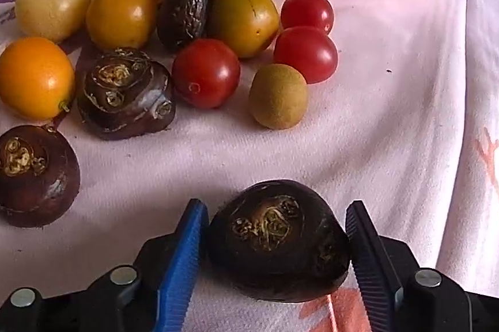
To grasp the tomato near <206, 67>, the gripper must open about 2.9cm.
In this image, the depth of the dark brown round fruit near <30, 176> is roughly 10.1cm.
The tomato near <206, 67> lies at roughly 14.3cm from the camera.
